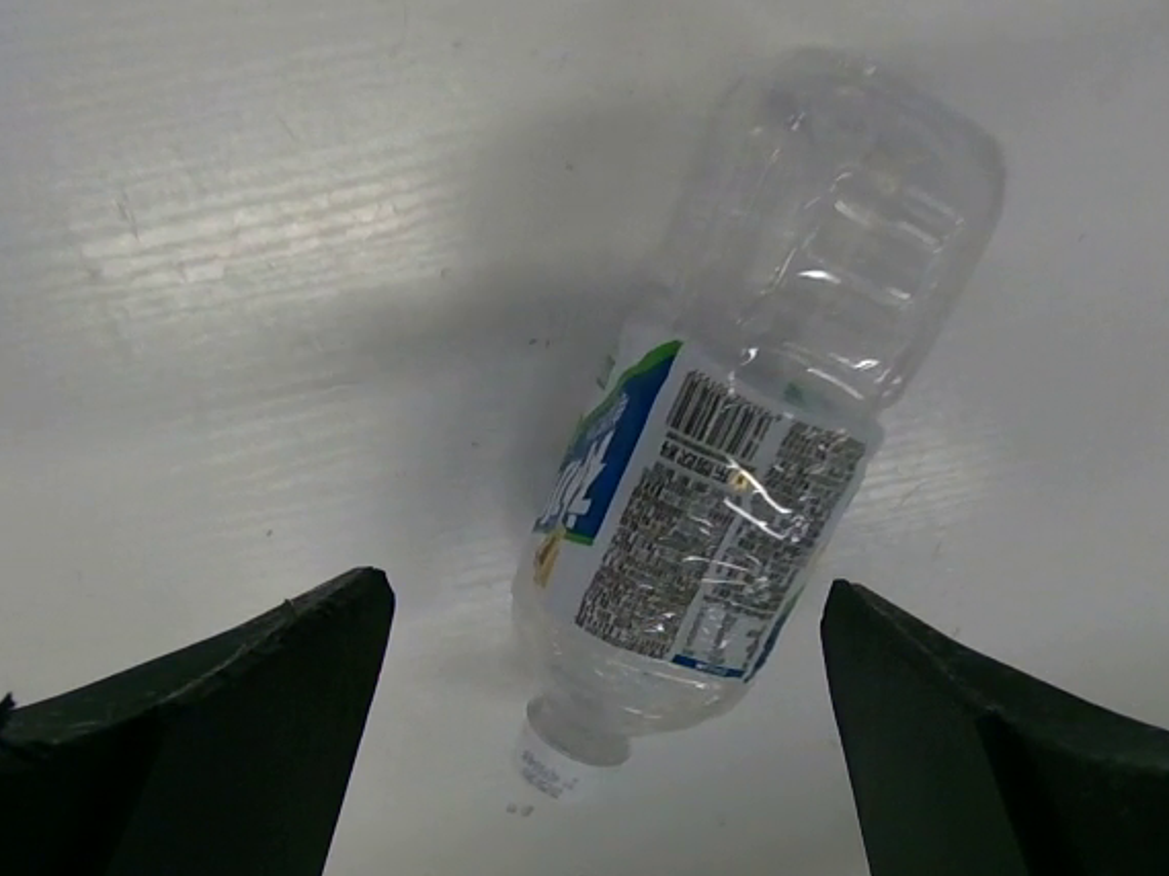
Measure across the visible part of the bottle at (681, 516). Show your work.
Actual size ≈ 21.6 cm
Edge pixels: (544, 792), (899, 82)
Apparent size = sqrt((899 - 544)^2 + (792 - 82)^2) = 794 px
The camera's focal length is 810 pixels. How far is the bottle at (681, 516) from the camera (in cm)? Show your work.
Distance = focal length * actual size / apparent size = 810 * 21.6 / 794 = 22.0 cm
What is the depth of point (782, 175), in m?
0.22
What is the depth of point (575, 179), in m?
0.21
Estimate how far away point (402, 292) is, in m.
0.21
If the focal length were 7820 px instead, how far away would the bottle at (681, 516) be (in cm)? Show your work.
Distance = focal length * actual size / apparent size = 7820 * 21.6 / 794 = 212.7 cm
